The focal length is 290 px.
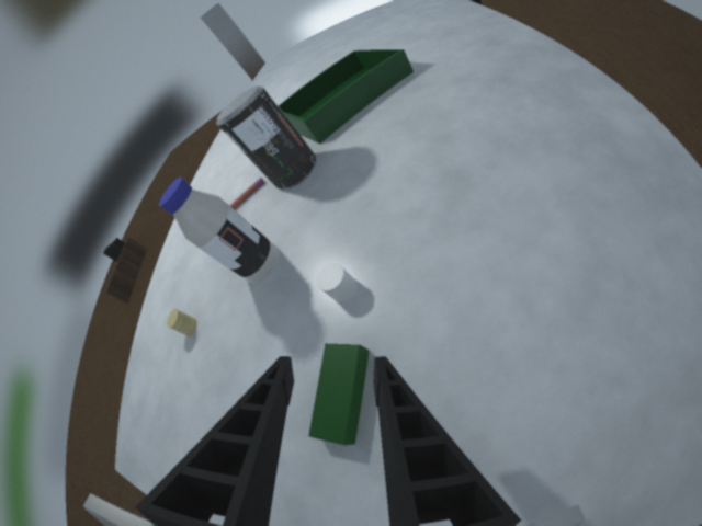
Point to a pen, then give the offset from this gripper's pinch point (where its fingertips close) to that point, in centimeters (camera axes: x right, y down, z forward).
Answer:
[247, 193], offset (-13.7, -14.3, 26.4)

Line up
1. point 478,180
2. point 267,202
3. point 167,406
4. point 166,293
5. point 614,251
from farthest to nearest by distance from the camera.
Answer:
point 166,293, point 267,202, point 167,406, point 478,180, point 614,251

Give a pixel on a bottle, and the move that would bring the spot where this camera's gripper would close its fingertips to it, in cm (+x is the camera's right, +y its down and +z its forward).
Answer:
(221,231), offset (-10.3, -7.3, 11.2)

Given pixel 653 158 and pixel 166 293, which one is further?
pixel 166 293

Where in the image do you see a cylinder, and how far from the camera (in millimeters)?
(181, 322), 287 millimeters

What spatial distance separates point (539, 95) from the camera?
0.239 meters

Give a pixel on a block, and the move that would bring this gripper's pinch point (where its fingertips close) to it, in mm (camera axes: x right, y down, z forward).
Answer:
[339, 393], offset (0, 38, 55)

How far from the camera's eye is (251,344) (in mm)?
251

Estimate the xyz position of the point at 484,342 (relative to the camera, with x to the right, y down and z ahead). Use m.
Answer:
(0.083, 0.049, 0.164)

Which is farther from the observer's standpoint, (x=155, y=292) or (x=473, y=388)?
(x=155, y=292)

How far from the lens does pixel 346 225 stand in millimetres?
270

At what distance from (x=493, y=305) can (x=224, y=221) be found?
21.8 centimetres

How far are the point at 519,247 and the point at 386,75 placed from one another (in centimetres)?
32.0

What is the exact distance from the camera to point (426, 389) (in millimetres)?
166

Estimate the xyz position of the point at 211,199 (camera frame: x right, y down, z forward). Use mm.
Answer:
(-119, -54, 225)

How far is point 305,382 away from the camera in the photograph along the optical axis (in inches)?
8.15

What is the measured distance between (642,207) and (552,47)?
0.312 metres

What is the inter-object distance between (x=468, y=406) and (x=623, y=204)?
189 millimetres

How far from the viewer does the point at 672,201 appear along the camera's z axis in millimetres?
124

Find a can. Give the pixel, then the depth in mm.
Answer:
(268, 138), 286 mm

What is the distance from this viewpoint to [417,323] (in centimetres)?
19.2

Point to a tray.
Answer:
[347, 98]

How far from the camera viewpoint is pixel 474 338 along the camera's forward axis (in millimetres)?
168
